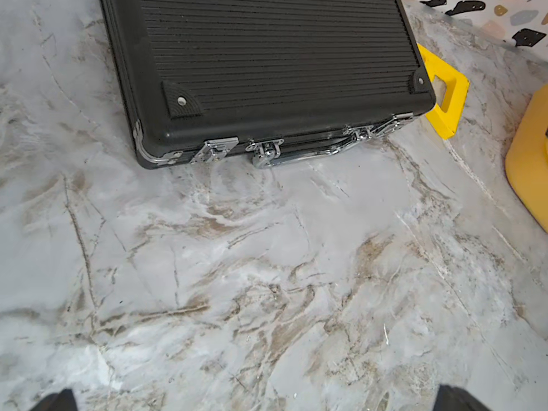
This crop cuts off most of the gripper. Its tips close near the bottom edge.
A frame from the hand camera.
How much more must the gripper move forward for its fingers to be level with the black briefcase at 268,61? approx. 0.237 m
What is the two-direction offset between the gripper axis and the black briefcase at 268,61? right 0.009 m; up 0.045 m
